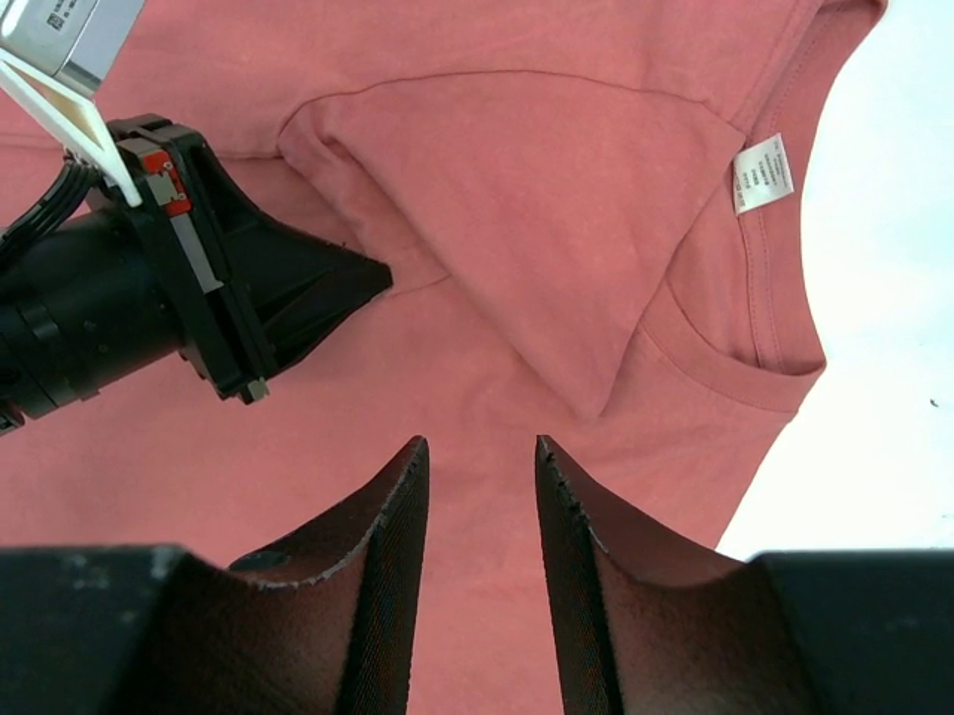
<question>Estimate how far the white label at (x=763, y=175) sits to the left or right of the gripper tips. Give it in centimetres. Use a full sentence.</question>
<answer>Centering the tool tip on the white label at (x=763, y=175) calls for a sideways translation of 11.9 centimetres right.</answer>
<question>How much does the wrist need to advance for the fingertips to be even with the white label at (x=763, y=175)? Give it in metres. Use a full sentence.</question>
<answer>The forward distance from the fingertips along the gripper's pointing direction to the white label at (x=763, y=175) is 0.141 metres.</answer>
